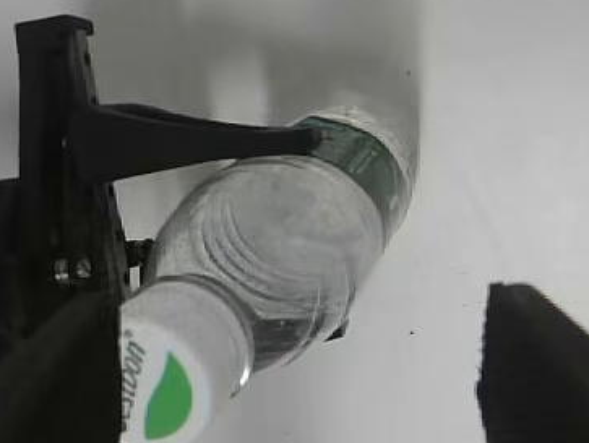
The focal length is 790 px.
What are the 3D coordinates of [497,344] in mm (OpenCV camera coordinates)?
(28, 17, 112)

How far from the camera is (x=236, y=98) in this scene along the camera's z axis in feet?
1.106

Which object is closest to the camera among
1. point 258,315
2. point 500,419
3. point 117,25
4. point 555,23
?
point 500,419

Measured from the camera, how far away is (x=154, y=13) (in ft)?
1.104

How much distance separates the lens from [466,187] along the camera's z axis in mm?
317

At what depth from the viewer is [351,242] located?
224mm

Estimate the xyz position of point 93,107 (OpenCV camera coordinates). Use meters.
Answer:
(-0.063, -0.035, 0.248)

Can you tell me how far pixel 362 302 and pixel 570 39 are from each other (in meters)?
0.139

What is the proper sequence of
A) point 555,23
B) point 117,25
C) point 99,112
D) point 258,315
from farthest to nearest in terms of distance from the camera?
point 117,25 → point 555,23 → point 99,112 → point 258,315

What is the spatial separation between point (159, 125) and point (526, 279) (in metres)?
0.164

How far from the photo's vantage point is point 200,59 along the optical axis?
33.7cm

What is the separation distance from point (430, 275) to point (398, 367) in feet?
0.155

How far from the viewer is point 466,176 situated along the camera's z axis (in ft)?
1.036

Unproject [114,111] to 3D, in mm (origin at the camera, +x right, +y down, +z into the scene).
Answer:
(-57, -35, 251)

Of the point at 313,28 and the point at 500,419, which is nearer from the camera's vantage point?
the point at 500,419

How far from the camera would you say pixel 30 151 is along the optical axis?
0.251 meters

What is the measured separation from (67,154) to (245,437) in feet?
0.638

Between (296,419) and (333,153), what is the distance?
169mm

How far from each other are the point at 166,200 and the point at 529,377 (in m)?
0.281

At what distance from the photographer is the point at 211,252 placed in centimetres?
20.5

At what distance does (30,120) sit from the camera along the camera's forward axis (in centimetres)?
25.3
